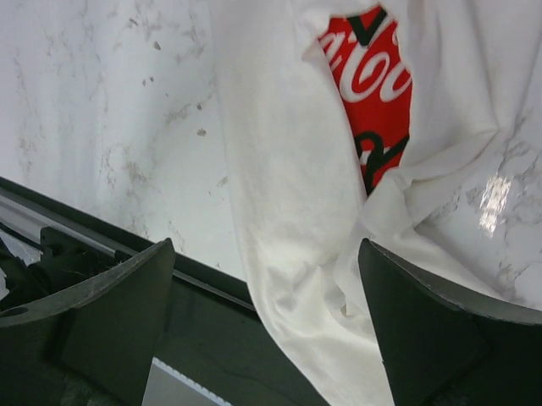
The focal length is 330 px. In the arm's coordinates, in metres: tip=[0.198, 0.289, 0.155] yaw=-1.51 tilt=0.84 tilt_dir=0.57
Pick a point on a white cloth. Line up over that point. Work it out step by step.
White cloth: pixel (469, 51)
Going straight down, the gripper lands at: (350, 204)
Error right in the picture ~ 0.079 m
Error up in the picture ~ 0.112 m
Picture right, in the arm's axes = (cos(yaw), sin(yaw)) = (cos(-1.51), sin(-1.51)) = (0.061, -0.998)
Picture up, in the arm's axes = (-sin(yaw), cos(yaw)) = (0.998, 0.061)
Move = error right * picture right + error up * picture up = 0.079 * (0.061, -0.998) + 0.112 * (0.998, 0.061) = (0.117, -0.072) m
Target = tip + move = (0.198, 0.289) + (0.117, -0.072) = (0.315, 0.217) m
Distance to move = sqrt(0.117**2 + (-0.072)**2) = 0.137 m
Lined up to begin with (within 0.02 m)? 0.137 >= 0.02, so no
